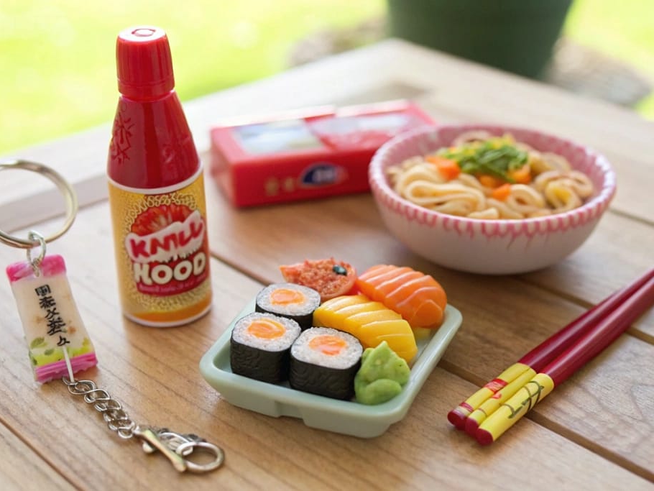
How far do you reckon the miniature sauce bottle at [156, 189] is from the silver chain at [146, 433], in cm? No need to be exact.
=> 6 centimetres
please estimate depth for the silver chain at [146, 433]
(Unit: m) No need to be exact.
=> 0.29 metres
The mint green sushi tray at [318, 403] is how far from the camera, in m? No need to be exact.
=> 0.29 metres
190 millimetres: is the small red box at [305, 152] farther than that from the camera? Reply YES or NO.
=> YES
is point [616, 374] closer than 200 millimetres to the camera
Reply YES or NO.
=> NO
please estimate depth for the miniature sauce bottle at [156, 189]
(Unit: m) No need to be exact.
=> 0.31 metres
